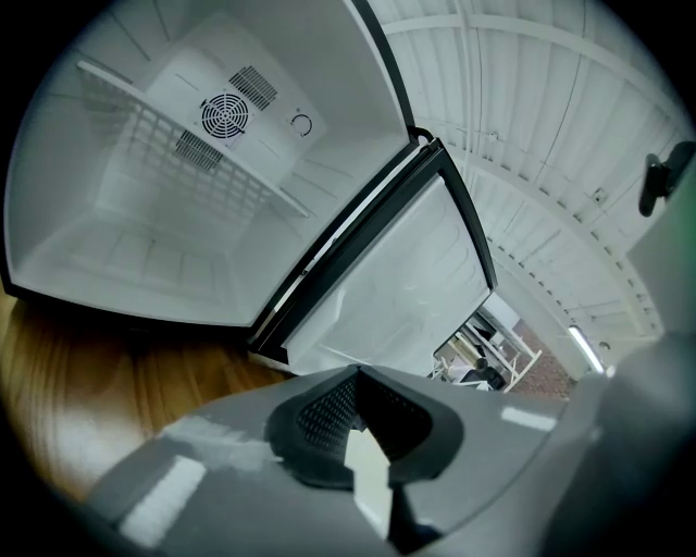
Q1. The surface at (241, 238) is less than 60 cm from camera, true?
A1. Yes.

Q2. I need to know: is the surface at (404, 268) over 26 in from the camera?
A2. No.

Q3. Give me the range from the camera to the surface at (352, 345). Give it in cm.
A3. I'd estimate 31.9 cm.

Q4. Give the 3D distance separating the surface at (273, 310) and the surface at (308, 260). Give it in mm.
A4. Approximately 108 mm.

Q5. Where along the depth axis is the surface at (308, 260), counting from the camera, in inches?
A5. Approximately 9.8 in.

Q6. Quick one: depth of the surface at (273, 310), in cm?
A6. The surface at (273, 310) sits about 26.5 cm away.

